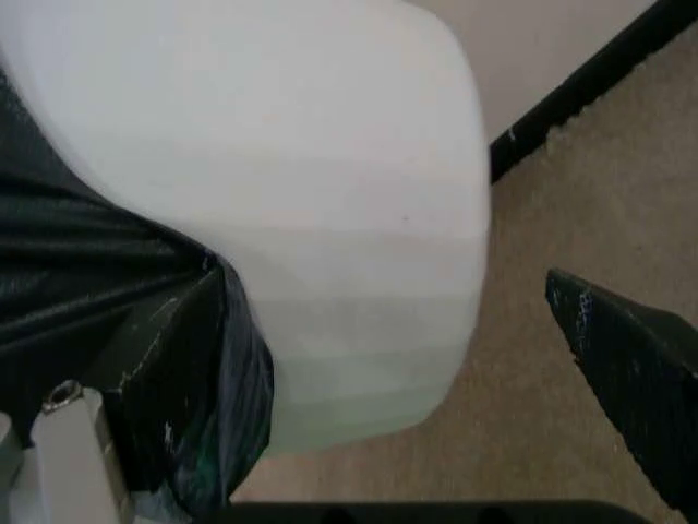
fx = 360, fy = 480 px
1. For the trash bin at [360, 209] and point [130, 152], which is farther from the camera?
The trash bin at [360, 209], it's more distant.
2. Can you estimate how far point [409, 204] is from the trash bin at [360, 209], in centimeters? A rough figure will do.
Somewhere around 2 centimeters.
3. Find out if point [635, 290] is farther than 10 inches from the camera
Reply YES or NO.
YES
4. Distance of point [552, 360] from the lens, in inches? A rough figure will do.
About 17 inches.
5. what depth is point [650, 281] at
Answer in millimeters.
Point [650, 281] sits about 401 millimeters away.
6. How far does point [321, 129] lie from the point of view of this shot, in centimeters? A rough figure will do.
Depth: 13 centimeters.
